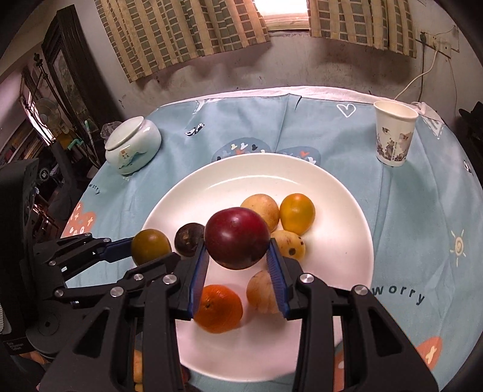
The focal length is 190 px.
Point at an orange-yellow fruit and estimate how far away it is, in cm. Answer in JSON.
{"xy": [297, 213], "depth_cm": 16.9}
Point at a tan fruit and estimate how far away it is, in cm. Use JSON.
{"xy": [260, 291], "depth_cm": 13.4}
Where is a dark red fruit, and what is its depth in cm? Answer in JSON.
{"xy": [237, 238], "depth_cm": 9.8}
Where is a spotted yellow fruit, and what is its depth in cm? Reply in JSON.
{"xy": [291, 245], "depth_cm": 14.9}
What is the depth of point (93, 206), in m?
0.323
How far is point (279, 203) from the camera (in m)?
0.214
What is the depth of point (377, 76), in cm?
53.9
